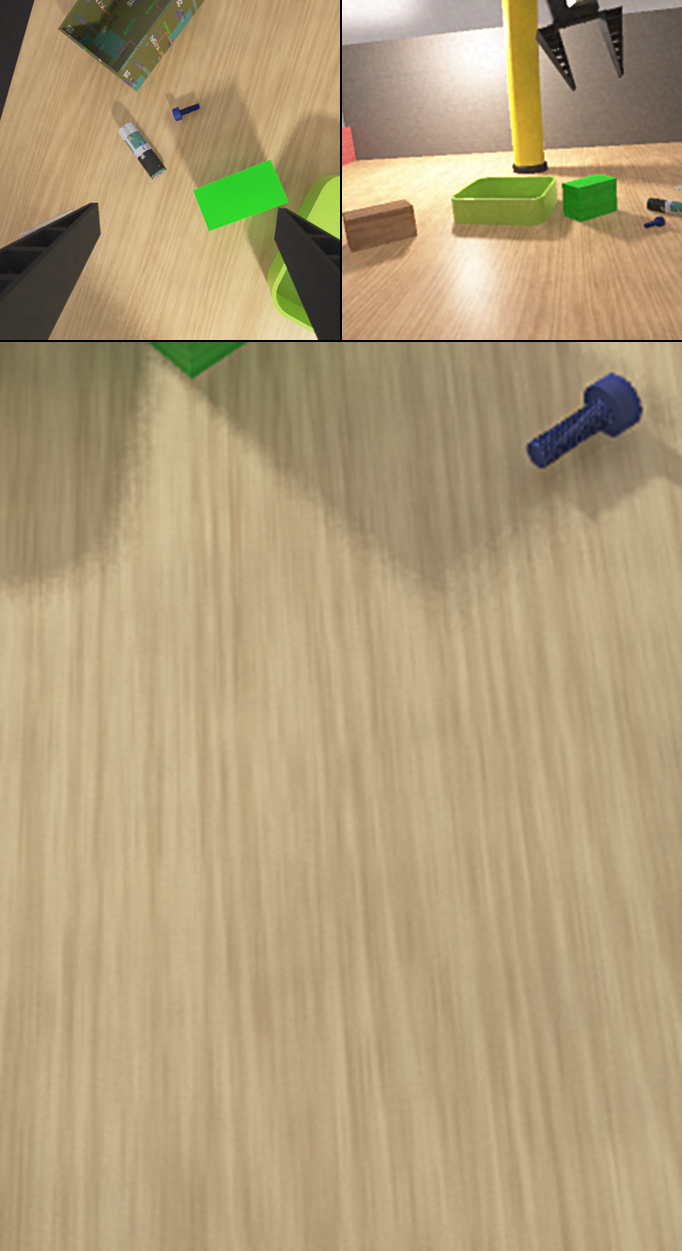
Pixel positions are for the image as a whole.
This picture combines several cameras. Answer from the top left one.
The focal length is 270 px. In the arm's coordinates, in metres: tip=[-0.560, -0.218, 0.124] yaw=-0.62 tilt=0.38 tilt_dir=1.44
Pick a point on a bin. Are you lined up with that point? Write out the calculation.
Bin: pixel (125, 30)
Going straight down, the gripper lands at: (217, 194)
Gap right in the picture ≈ -0.122 m
Gap up in the picture ≈ 0.195 m
Picture right, in the arm's axes = (cos(yaw), sin(yaw)) = (cos(-0.62), sin(-0.62)) = (0.814, -0.581)
Picture up, in the arm's axes = (-sin(yaw), cos(yaw)) = (0.581, 0.814)
Move = gap right × picture right + gap up × picture up = -0.122 × (0.814, -0.581) + 0.195 × (0.581, 0.814) = (0.014, 0.230) m
Goal = tip + move = (-0.560, -0.218) + (0.014, 0.230) = (-0.546, 0.012) m
Distance to move = √(0.014² + 0.230²) = 0.230 m
Lined up (within 0.02 m)? 0.230 ≥ 0.02, so no
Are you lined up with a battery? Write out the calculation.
Battery: pixel (141, 150)
Going straight down, the gripper lands at: (217, 194)
Gap right in the picture ≈ -0.090 m
Gap up in the picture ≈ 0.045 m
Picture right, in the arm's axes = (cos(yaw), sin(yaw)) = (cos(-0.62), sin(-0.62)) = (0.814, -0.581)
Picture up, in the arm's axes = (-sin(yaw), cos(yaw)) = (0.581, 0.814)
Move = gap right × picture right + gap up × picture up = -0.090 × (0.814, -0.581) + 0.045 × (0.581, 0.814) = (-0.047, 0.089) m
Goal = tip + move = (-0.560, -0.218) + (-0.047, 0.089) = (-0.607, -0.129) m
Distance to move = √((-0.047)² + 0.089²) = 0.101 m
Lined up (within 0.02 m)? 0.101 ≥ 0.02, so no
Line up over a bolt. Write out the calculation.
Bolt: pixel (184, 111)
Going straight down, the gripper lands at: (217, 194)
Gap right in the picture ≈ -0.044 m
Gap up in the picture ≈ 0.091 m
Picture right, in the arm's axes = (cos(yaw), sin(yaw)) = (cos(-0.62), sin(-0.62)) = (0.814, -0.581)
Picture up, in the arm's axes = (-sin(yaw), cos(yaw)) = (0.581, 0.814)
Move = gap right × picture right + gap up × picture up = -0.044 × (0.814, -0.581) + 0.091 × (0.581, 0.814) = (0.017, 0.100) m
Goal = tip + move = (-0.560, -0.218) + (0.017, 0.100) = (-0.543, -0.118) m
Distance to move = √(0.017² + 0.100²) = 0.101 m
Lined up before moving (within 0.02 m)? 0.101 ≥ 0.02, so no
